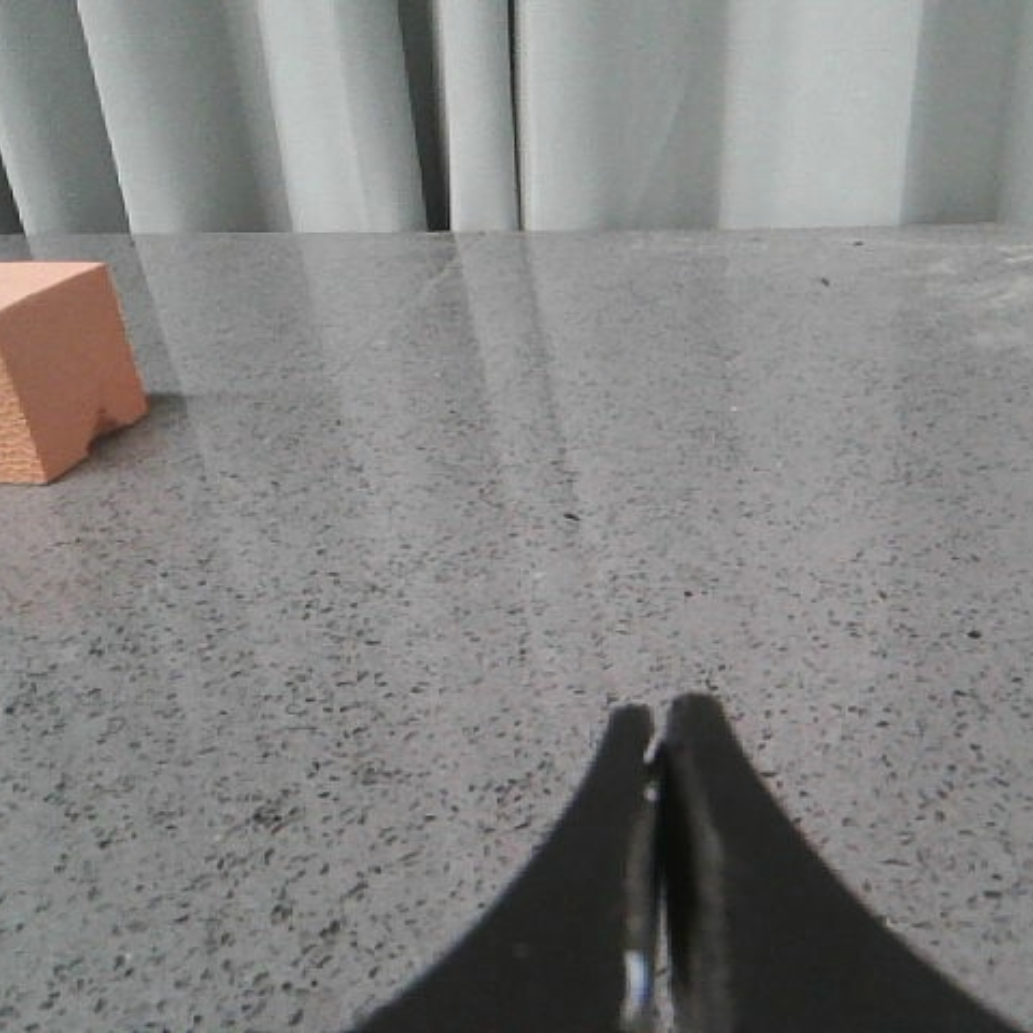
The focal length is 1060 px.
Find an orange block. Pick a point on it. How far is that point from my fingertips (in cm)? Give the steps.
Where the fingertips would meet: at (687, 782), depth ≈ 11.7 cm
Orange block: at (57, 371), depth ≈ 36.2 cm
Ahead = object depth - fingertip depth = 36.2 - 11.7 = 24.5 cm
Right of the fingertips ≈ -20.7 cm
Down from the fingertips ≈ -7.3 cm
Straight-line distance = √(ahead² + right² + down²) = √(24.5² + (-20.7)² + (-7.3)²) = 32.9 cm
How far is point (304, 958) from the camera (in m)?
0.190
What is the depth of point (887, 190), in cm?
62.0
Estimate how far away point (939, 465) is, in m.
0.350
